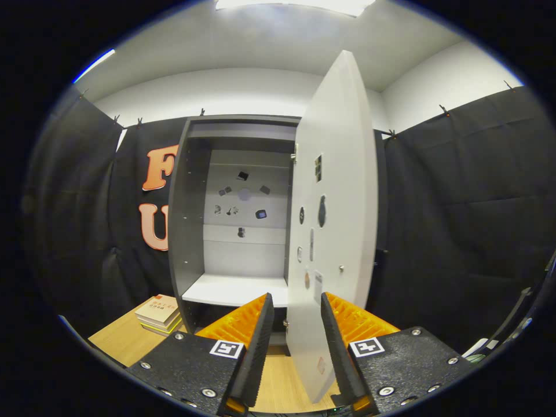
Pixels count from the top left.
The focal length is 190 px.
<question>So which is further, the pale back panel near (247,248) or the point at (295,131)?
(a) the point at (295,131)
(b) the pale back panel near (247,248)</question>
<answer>(b) the pale back panel near (247,248)</answer>
